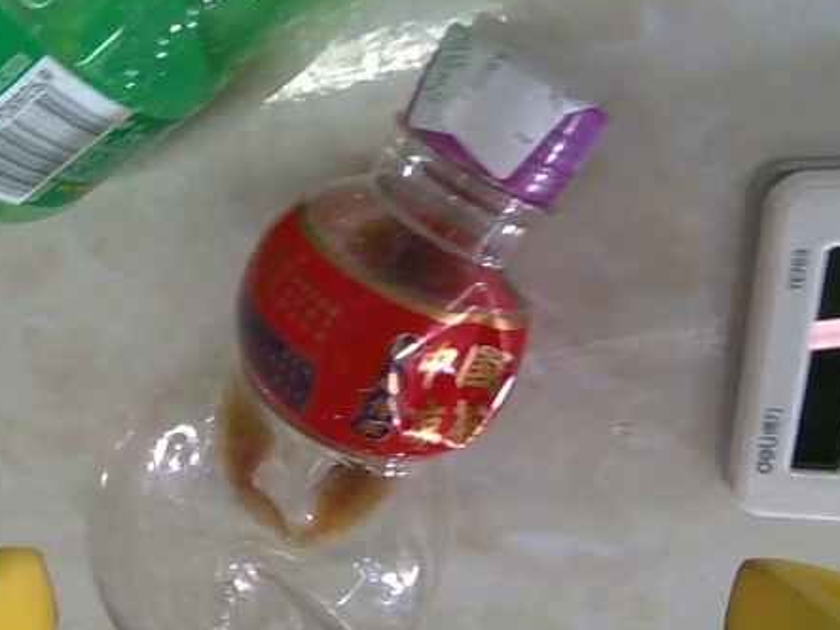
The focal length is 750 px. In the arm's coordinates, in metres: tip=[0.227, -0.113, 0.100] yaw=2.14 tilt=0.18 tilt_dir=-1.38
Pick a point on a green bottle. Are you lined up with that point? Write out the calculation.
Green bottle: pixel (6, 19)
Spot straight below the gripper: (426, 435)
Error right in the picture ≈ -0.061 m
Error up in the picture ≈ 0.066 m
Picture right, in the arm's axes = (cos(yaw), sin(yaw)) = (cos(2.14), sin(2.14)) = (-0.539, 0.842)
Picture up, in the arm's axes = (-sin(yaw), cos(yaw)) = (-0.842, -0.539)
Move = error right · picture right + error up · picture up = -0.061 · (-0.539, 0.842) + 0.066 · (-0.842, -0.539) = (-0.023, -0.087) m
Target = tip + move = (0.227, -0.113) + (-0.023, -0.087) = (0.204, -0.200) m
Length of the move = √((-0.023)² + (-0.087)²) = 0.090 m
Lined up (within 0.02 m)? 0.090 ≥ 0.02, so no
